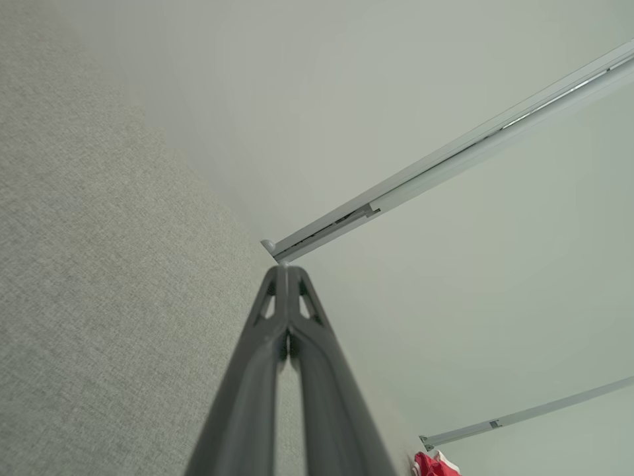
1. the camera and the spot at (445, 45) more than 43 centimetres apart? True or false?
true
